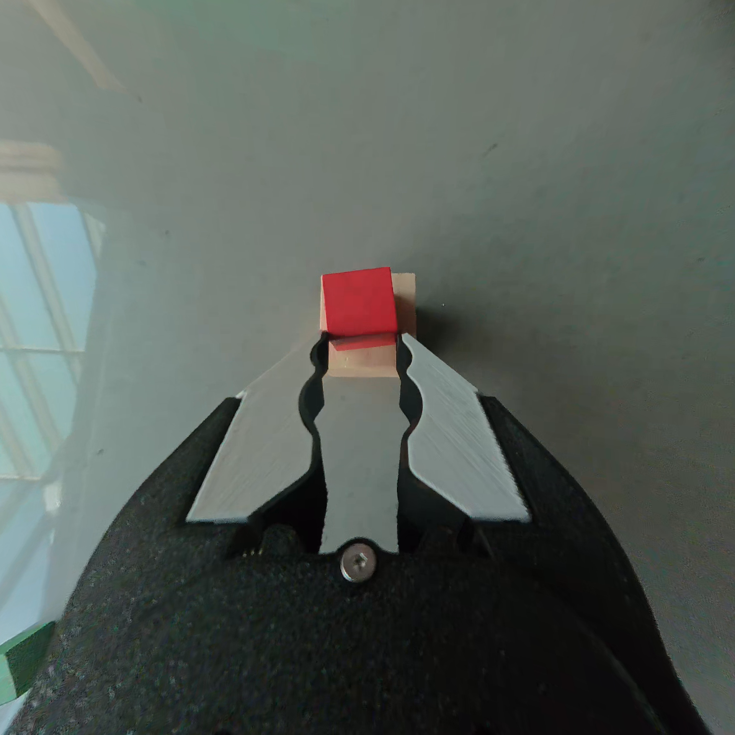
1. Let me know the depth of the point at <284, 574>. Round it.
5 centimetres or so.
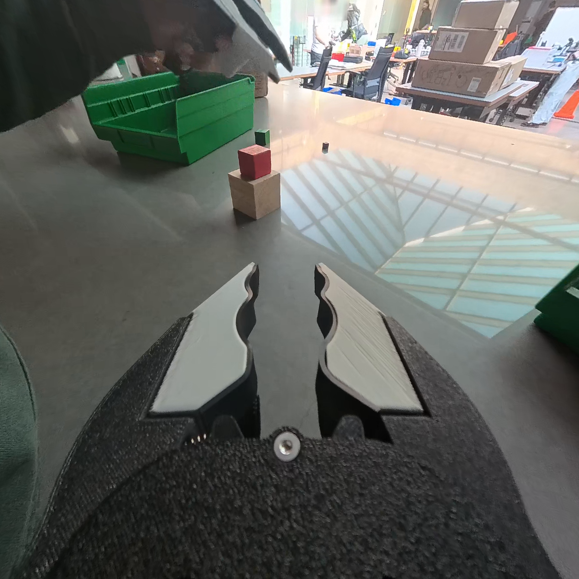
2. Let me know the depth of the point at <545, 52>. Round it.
389 centimetres or so.
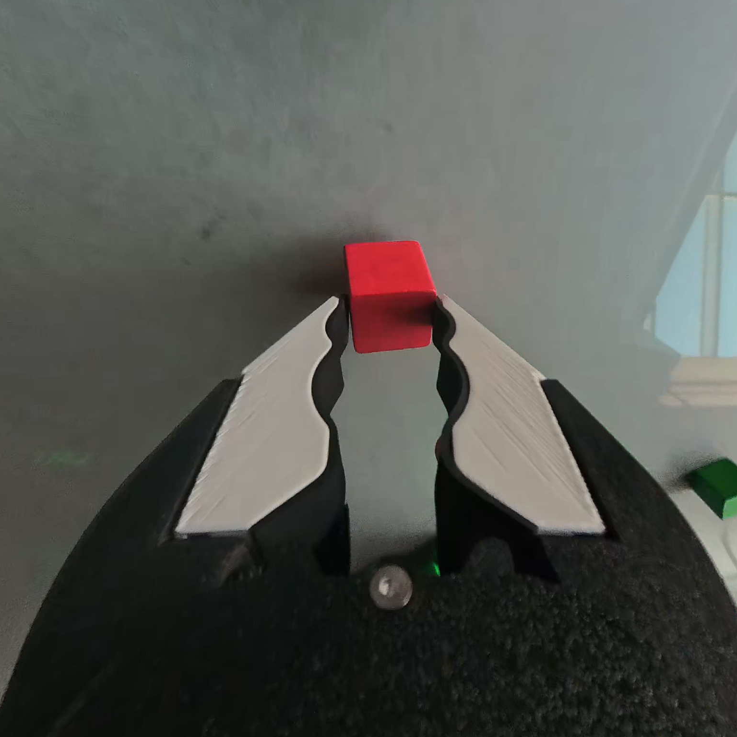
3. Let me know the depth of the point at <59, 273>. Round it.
15 centimetres or so.
